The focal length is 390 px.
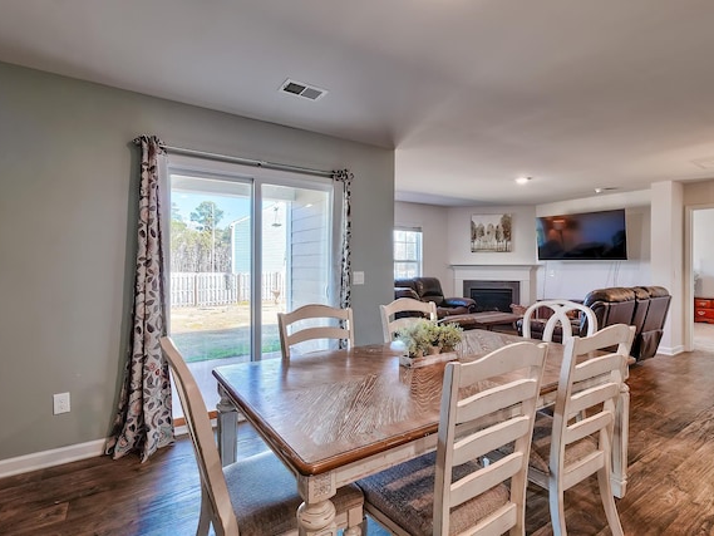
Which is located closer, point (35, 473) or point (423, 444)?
point (423, 444)

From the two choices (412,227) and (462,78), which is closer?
(462,78)

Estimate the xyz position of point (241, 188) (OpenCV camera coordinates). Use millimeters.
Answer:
(-934, -641, 3215)

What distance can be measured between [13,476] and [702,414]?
491cm

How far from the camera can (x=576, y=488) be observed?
7.11 feet

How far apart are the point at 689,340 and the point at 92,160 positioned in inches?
284

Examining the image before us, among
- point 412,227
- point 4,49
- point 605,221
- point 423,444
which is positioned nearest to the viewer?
point 423,444

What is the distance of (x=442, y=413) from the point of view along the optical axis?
3.62 feet

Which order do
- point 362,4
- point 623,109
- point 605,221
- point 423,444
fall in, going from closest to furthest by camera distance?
1. point 423,444
2. point 362,4
3. point 623,109
4. point 605,221

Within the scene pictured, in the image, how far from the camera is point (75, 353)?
253cm

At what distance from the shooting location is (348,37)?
6.64ft

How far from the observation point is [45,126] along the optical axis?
2.44m

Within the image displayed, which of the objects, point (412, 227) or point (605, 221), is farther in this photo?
point (412, 227)

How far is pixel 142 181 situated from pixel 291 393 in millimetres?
1913

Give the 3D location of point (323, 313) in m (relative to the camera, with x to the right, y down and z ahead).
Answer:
(-0.20, 0.27, 2.33)

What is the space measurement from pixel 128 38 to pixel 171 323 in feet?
6.02

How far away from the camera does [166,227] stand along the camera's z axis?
2.78 m

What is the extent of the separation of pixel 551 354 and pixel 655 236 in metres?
4.60

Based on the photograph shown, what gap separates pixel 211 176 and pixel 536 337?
4000mm

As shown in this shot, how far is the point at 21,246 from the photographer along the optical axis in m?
2.38

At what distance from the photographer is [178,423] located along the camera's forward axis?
113 inches

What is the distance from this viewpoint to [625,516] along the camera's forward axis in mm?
1916

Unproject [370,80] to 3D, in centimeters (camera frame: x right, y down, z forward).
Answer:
(9, -118, 250)
